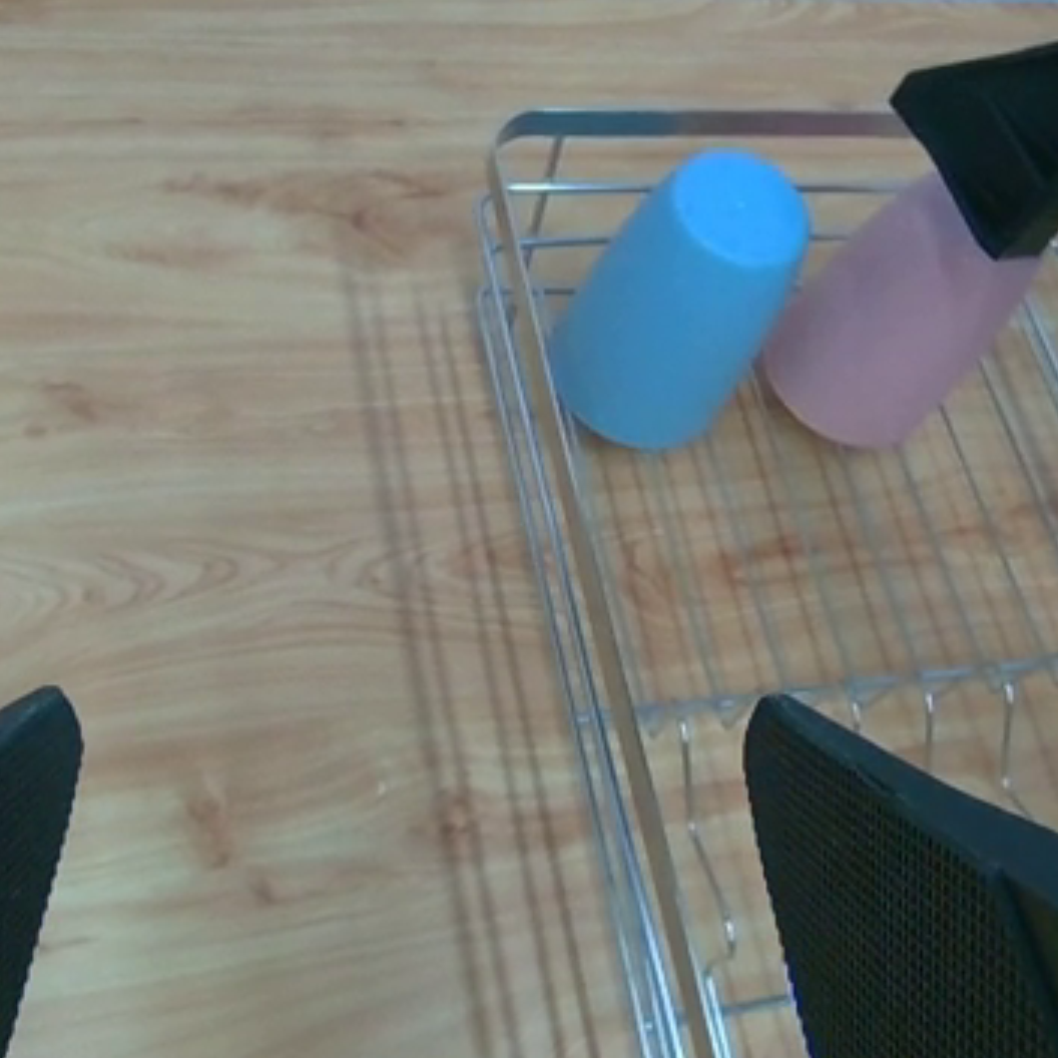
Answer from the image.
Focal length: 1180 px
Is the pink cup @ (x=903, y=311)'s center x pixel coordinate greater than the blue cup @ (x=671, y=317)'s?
yes
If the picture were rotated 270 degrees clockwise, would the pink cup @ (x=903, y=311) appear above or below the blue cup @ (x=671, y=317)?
above
